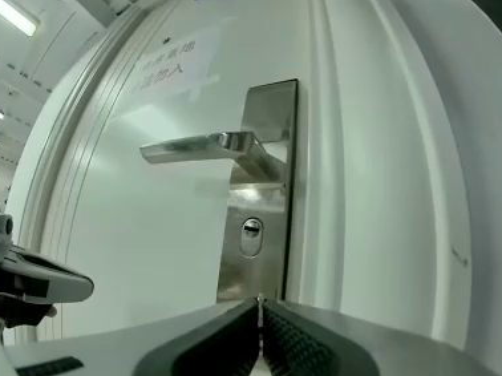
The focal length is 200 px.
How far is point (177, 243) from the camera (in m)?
0.241
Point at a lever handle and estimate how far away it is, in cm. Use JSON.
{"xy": [239, 146], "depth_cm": 16.9}
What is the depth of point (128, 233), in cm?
28.2
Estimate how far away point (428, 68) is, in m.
0.132
